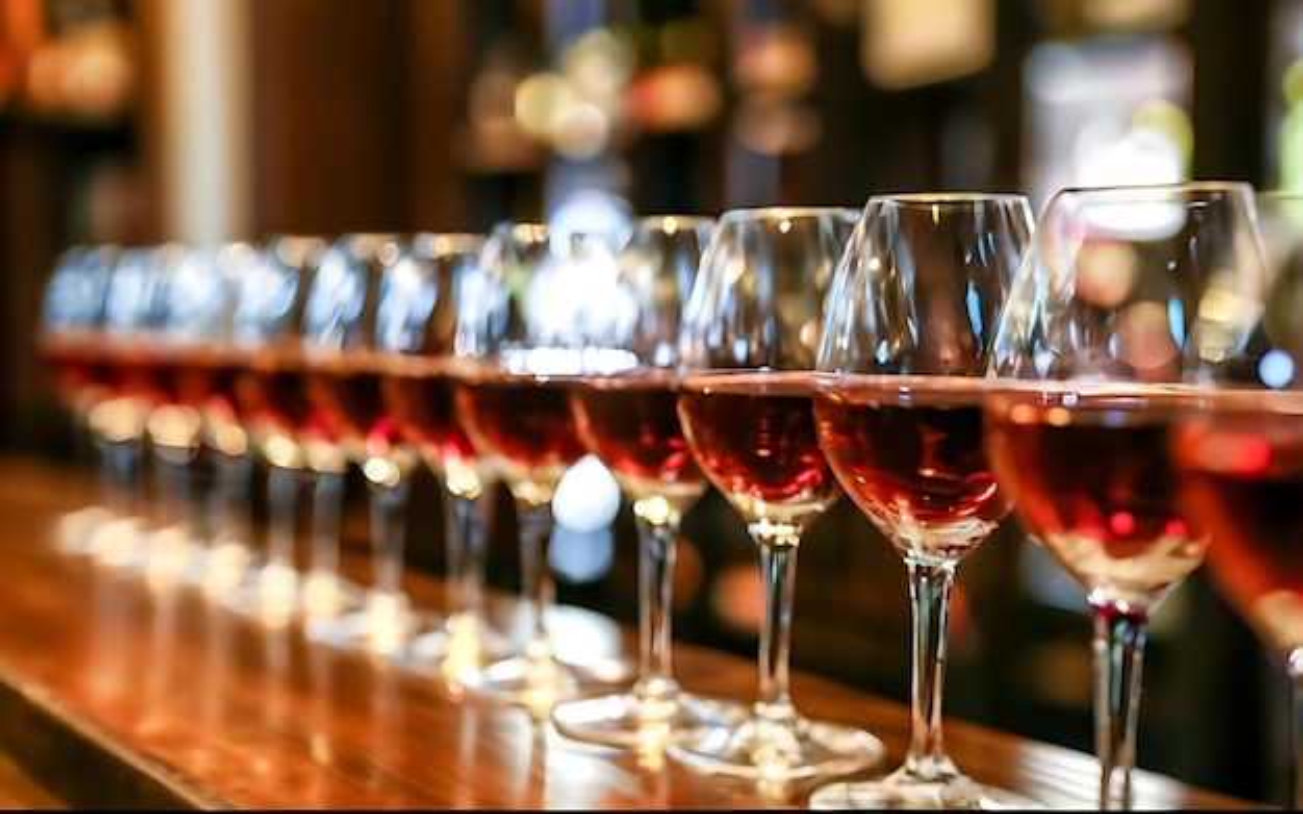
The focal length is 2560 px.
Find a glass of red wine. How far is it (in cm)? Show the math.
Position in the image: (764, 461)
Endpoints: (756, 211), (777, 790)
Apparent size = sqrt((777 - 756)^2 + (790 - 211)^2) = 579 px
Actual size: about 20.2 cm
Depth = focal length * actual size / apparent size = 2560 * 20.2 / 579 = 89.3 cm
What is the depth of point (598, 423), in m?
0.951
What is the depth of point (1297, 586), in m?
0.635
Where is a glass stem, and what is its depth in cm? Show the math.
Position in the image: (929, 667)
Endpoints: (927, 781), (931, 561)
Apparent size = sqrt((931 - 927)^2 + (781 - 561)^2) = 220 px
Actual size: about 7.1 cm
Depth = focal length * actual size / apparent size = 2560 * 7.1 / 220 = 82.6 cm
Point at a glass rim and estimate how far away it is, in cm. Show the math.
Position in the image: (1158, 188)
Endpoints: (1054, 192), (1252, 186)
Apparent size = sqrt((1252 - 1054)^2 + (192 - 186)^2) = 198 px
Actual size: about 5.8 cm
Depth = focal length * actual size / apparent size = 2560 * 5.8 / 198 = 75.0 cm
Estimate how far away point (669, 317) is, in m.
0.963
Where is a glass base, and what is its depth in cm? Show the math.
Position in the image: (779, 750)
Endpoints: (667, 750), (885, 750)
Apparent size = 885 - 667 = 218 px
Actual size: about 7.6 cm
Depth = focal length * actual size / apparent size = 2560 * 7.6 / 218 = 89.2 cm
